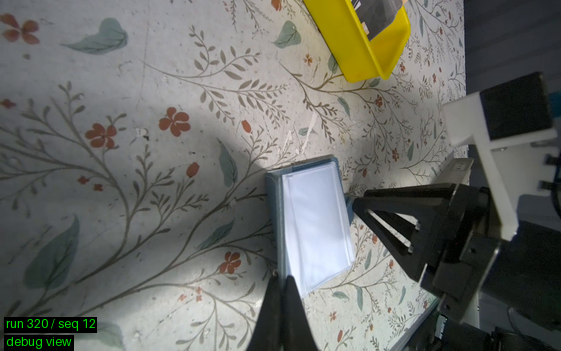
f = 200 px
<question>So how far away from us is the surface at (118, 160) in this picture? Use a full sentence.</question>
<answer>Looking through the camera, the surface at (118, 160) is about 10.5 cm away.</answer>
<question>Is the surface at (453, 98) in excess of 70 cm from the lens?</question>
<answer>no</answer>
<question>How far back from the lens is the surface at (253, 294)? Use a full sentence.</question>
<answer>Measured from the camera, the surface at (253, 294) is 15.0 cm away.</answer>
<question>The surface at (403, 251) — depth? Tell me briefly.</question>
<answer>The surface at (403, 251) sits 15.8 cm from the camera.</answer>
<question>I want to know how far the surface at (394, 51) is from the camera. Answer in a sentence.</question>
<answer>The distance between the camera and the surface at (394, 51) comes out to 20.4 cm.</answer>
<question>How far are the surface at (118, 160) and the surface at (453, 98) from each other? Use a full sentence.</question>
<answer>The segment joining the surface at (118, 160) and the surface at (453, 98) has a length of 58.2 cm.</answer>
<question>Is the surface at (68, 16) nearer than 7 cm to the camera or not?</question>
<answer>no</answer>
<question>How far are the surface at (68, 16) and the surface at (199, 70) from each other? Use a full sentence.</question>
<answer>The surface at (68, 16) and the surface at (199, 70) are 6.1 cm apart.</answer>
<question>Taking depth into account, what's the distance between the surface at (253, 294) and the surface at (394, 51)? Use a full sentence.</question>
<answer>The distance from the surface at (253, 294) to the surface at (394, 51) is 25.4 cm.</answer>
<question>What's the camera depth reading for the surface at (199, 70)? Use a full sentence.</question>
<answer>Along the camera's viewing axis, the surface at (199, 70) is 12.9 cm out.</answer>
